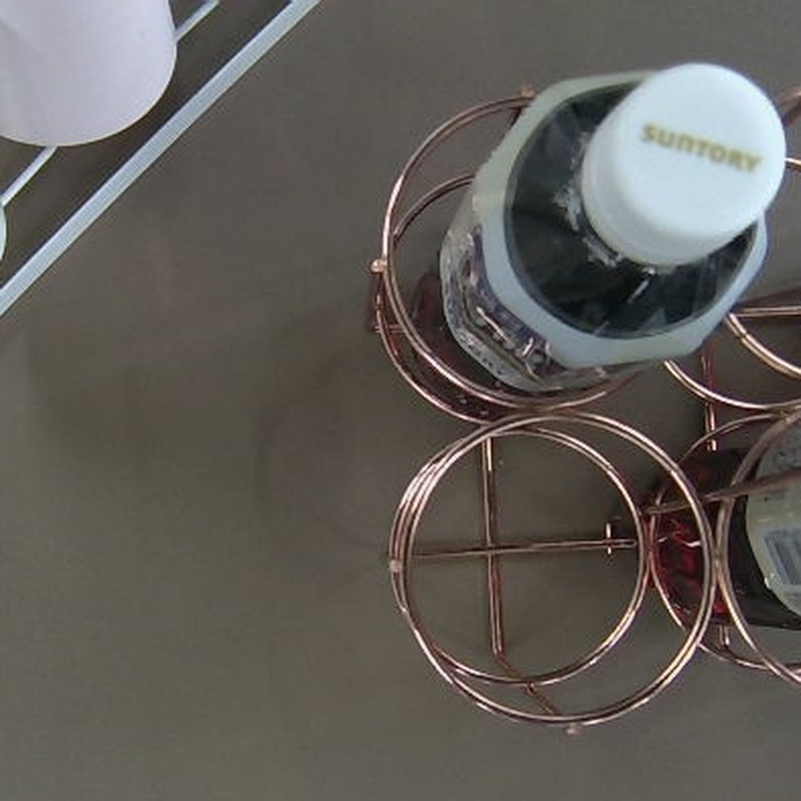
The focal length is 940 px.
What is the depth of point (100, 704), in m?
0.37
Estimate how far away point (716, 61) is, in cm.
37.3
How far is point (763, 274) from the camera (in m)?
0.37
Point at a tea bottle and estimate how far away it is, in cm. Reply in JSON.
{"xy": [609, 224], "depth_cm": 15.8}
